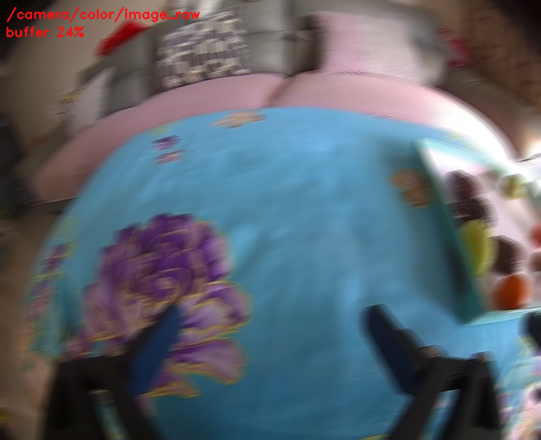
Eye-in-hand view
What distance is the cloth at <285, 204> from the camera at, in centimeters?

20.3

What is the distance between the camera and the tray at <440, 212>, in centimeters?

16.7

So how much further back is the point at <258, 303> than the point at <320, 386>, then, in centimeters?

4.4

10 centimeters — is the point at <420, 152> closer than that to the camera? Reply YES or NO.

NO

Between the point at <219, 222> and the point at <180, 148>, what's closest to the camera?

point at <219, 222>

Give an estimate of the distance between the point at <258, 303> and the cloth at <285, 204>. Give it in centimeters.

9.6

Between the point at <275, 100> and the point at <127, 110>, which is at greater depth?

point at <127, 110>

